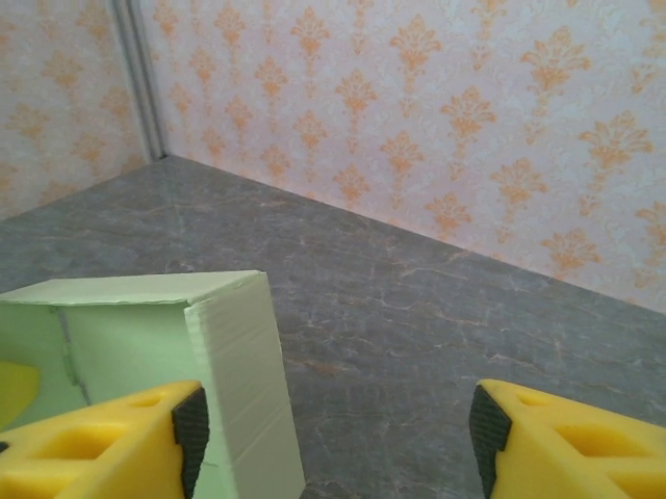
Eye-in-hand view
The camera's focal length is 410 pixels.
### Compute the depth of the paper box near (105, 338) in camera coordinates.
~217 millimeters

### Please report the left/right offset of the paper box from the gripper.
125 millimeters to the left

